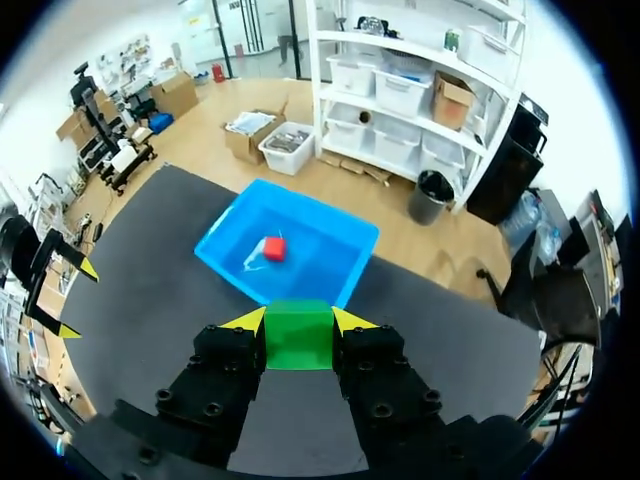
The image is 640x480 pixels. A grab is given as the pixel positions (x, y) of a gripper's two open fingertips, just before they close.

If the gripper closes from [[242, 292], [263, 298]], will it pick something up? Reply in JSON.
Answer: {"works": false, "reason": "too_narrow"}

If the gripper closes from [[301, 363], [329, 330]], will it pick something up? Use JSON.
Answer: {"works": false, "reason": "misses"}

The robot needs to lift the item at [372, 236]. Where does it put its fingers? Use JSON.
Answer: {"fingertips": [[246, 304], [259, 286]]}

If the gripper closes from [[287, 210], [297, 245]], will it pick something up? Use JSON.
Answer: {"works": false, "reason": "misses"}

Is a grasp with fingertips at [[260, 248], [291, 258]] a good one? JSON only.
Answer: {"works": true}

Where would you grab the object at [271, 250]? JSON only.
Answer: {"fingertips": [[260, 251], [292, 252]]}

